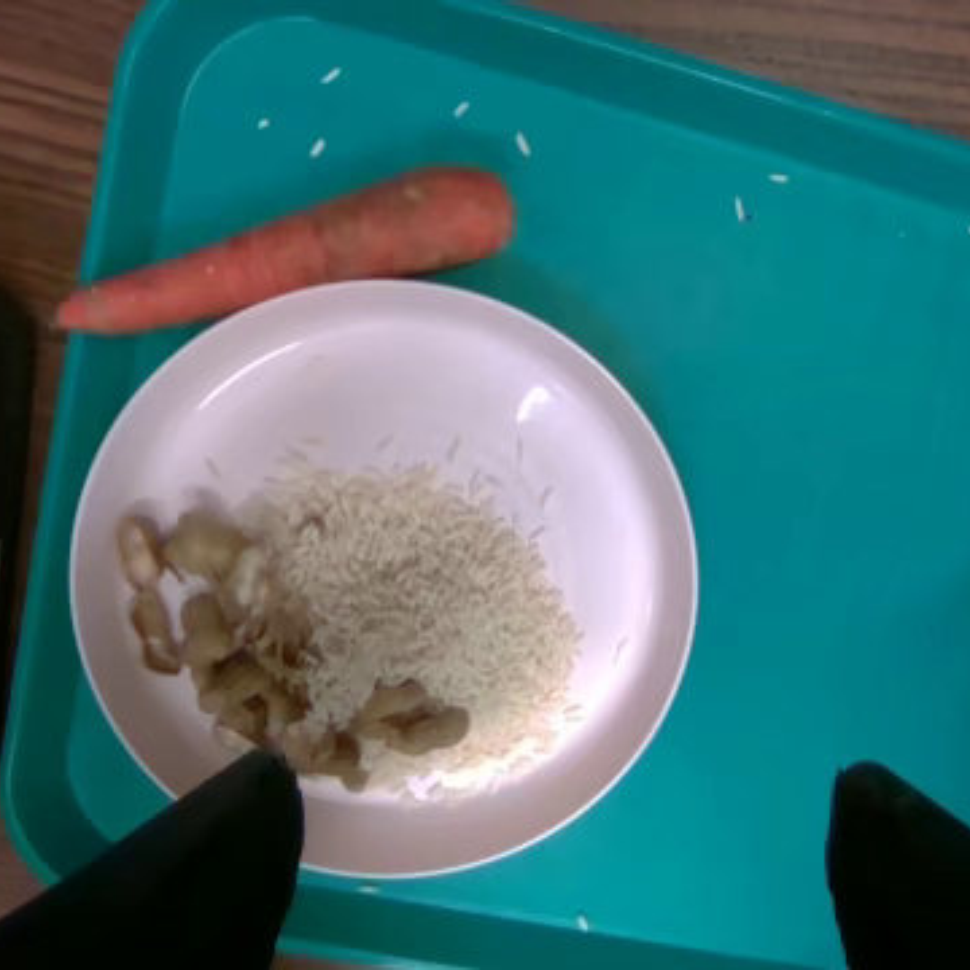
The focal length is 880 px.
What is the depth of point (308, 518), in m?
0.264
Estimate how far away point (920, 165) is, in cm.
26.8
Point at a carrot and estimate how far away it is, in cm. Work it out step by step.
Position in the image: (424, 219)
Opposite edges: (57, 313), (509, 200)
Size in pixels = sqrt((509 - 57)**2 + (313 - 200)**2) = 466 px
True size ~ 12.6 cm
Distance = focal length * true size / size in pixels = 880 * 12.6 / 466 = 23.8 cm
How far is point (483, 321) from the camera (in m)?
0.256
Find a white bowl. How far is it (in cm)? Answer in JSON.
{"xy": [359, 373], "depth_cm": 26.3}
